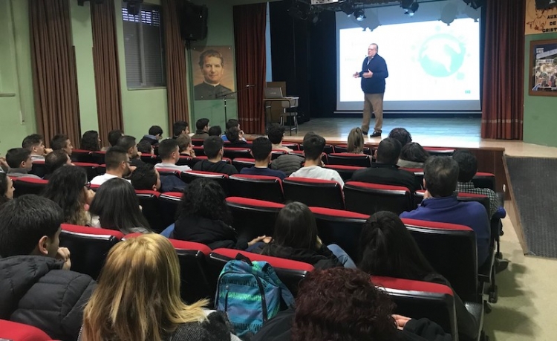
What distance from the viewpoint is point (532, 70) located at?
6738mm

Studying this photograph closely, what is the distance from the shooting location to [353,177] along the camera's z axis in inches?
137

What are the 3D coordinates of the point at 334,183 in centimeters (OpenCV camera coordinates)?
(36, 9, 304)

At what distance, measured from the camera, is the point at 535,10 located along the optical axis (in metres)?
6.52

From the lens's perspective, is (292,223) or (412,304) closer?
(412,304)

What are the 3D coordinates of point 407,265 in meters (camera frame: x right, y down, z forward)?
(0.47, 0.34, 1.71)

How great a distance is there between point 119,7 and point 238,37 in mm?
2669

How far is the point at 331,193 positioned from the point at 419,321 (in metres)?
1.78

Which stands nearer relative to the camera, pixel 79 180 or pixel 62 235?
pixel 62 235

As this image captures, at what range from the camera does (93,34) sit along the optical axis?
7316 millimetres

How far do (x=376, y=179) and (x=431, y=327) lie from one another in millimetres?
2086

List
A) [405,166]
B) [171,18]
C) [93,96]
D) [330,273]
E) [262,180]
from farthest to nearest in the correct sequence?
[171,18], [93,96], [405,166], [262,180], [330,273]

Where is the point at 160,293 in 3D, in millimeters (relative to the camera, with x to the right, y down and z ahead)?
(-298, 310, 1191)

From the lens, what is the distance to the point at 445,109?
1041 cm

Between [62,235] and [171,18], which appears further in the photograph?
[171,18]

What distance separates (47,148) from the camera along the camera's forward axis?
641 cm

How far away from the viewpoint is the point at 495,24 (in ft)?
24.8

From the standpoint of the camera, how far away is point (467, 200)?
104 inches

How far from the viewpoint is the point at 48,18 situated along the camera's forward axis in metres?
6.60

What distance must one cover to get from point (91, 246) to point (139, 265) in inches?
35.9

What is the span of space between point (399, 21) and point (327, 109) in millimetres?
2873

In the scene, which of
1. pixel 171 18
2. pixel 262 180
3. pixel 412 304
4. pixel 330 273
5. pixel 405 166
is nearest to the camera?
pixel 330 273

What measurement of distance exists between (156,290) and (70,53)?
6.71 m
